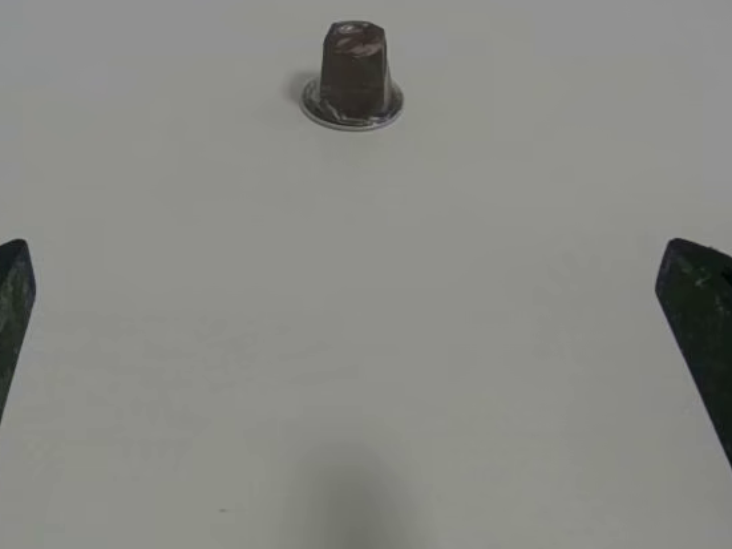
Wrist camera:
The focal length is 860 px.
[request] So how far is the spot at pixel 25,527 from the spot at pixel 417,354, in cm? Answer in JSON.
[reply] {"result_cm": 10.5}
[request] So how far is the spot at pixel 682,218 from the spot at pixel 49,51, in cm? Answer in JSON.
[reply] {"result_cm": 23.6}
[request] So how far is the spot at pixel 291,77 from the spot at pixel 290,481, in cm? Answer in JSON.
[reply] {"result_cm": 17.2}
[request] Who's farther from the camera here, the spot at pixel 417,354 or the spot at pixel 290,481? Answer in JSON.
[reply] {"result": "spot at pixel 417,354"}
